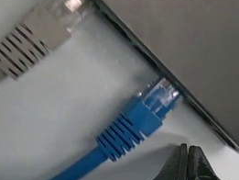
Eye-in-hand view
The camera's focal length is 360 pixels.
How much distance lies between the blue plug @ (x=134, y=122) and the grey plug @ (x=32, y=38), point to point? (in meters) 0.043 m.
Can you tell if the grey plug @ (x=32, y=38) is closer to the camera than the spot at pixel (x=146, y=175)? Yes.
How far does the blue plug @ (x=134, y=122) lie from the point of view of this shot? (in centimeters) 12.8 cm.
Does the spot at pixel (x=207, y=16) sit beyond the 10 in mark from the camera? No.
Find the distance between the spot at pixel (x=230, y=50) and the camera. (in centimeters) 12.2 cm.
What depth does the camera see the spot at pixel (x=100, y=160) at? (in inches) 5.4 in.
